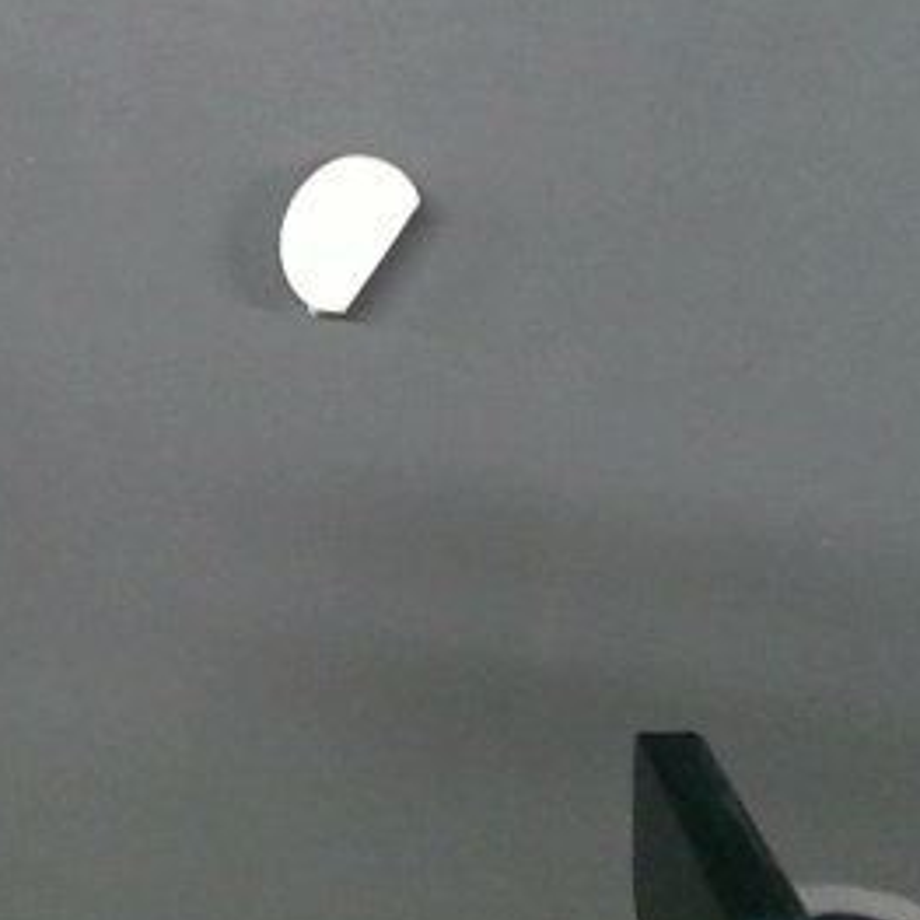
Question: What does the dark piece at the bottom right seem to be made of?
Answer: Possibly dark plastic

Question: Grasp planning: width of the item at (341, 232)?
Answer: roughly 0.044 metres

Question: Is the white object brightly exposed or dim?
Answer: Very bright, almost washed out

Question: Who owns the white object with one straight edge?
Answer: The photo can't show who owns it.

